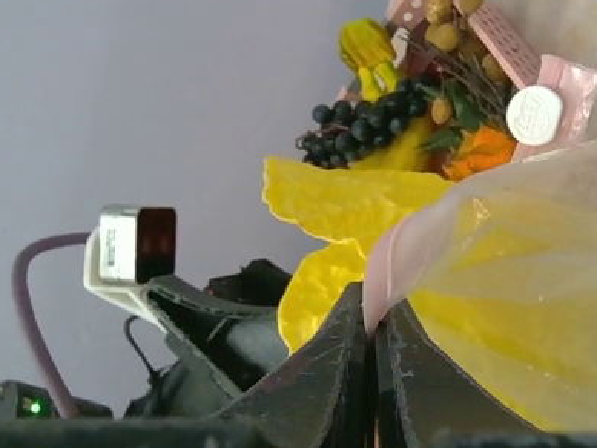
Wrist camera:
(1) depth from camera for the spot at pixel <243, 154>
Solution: 76.7 centimetres
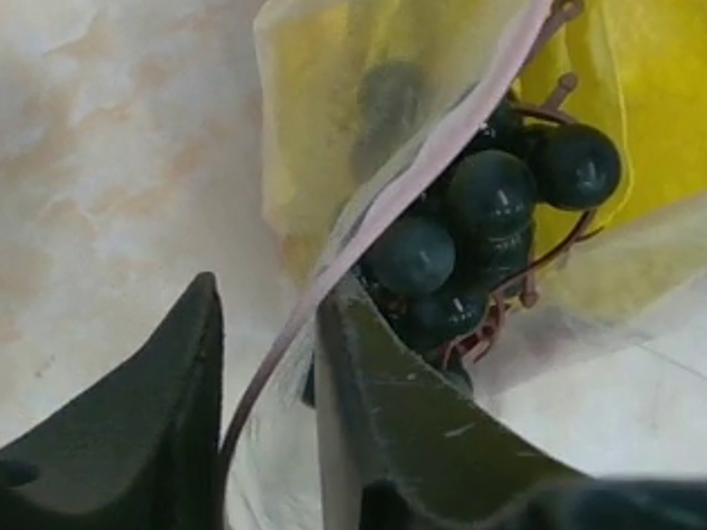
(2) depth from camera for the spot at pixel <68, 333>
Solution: 33.0 centimetres
